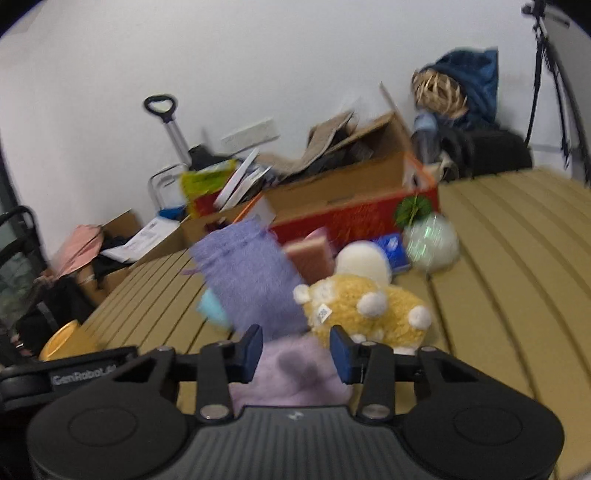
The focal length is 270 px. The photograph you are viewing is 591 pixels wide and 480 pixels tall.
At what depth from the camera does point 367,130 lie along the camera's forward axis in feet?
1.900

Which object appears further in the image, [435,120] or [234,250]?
[435,120]

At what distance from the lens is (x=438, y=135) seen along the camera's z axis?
1.897 feet

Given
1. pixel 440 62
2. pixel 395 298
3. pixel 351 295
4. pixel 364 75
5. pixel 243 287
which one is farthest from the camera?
pixel 364 75

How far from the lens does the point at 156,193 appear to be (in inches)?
51.97

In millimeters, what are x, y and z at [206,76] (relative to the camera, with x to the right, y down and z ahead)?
(-394, -836, 947)

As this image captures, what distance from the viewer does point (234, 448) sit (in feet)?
0.145

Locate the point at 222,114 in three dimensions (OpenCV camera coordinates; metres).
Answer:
(-0.326, -0.670, 1.043)

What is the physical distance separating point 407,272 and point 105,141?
5.505 ft

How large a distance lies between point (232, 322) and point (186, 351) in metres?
0.111

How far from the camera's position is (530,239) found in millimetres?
259

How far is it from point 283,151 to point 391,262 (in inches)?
37.03

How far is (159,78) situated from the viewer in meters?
0.965

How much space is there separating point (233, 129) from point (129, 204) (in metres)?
0.823

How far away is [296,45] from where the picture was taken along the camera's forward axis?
825 mm

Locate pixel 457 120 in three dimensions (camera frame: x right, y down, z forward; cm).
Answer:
(53.3, -48.5, 70.3)

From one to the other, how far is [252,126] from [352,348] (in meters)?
1.165

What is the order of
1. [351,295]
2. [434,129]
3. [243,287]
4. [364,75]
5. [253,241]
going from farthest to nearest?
[364,75], [434,129], [253,241], [243,287], [351,295]

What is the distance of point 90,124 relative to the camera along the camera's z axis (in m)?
1.122

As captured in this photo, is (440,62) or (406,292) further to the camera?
(440,62)

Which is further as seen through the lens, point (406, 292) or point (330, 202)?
point (330, 202)

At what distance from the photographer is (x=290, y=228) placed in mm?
374

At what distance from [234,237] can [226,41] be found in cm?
109.6
